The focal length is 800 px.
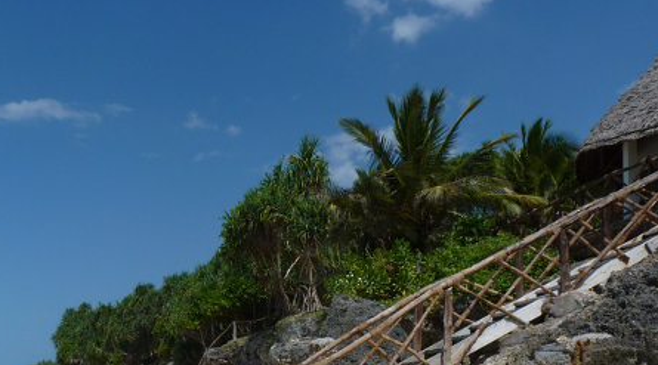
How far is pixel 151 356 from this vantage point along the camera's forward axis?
43.4 meters

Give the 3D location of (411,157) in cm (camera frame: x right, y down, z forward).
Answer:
(210, -64, 2072)

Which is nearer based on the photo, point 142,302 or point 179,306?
point 179,306

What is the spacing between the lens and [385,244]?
2158 cm

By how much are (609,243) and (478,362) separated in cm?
241

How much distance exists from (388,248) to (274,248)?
4.94 meters

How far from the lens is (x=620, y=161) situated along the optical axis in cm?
1681

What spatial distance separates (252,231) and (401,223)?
6.38 m

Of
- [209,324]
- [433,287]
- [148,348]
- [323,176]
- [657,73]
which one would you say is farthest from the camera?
[148,348]

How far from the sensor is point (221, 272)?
36.5 m

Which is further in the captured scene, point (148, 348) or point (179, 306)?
point (148, 348)

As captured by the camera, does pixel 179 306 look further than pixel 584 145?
Yes

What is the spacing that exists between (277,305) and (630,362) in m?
20.3

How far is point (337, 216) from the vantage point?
22.2 metres

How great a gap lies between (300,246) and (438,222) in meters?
5.45

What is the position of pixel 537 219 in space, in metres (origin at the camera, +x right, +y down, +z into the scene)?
(5.49, 0.99, 21.69)

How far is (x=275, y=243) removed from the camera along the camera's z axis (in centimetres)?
2507

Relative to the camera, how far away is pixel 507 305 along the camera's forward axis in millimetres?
10019

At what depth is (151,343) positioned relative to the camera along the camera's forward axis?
43366mm

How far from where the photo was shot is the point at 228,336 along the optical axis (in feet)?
103

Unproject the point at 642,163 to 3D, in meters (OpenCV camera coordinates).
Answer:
(4.68, -0.28, 12.44)

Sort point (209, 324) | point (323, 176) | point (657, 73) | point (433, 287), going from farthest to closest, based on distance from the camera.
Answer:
point (209, 324), point (323, 176), point (657, 73), point (433, 287)

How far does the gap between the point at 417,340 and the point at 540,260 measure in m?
5.71
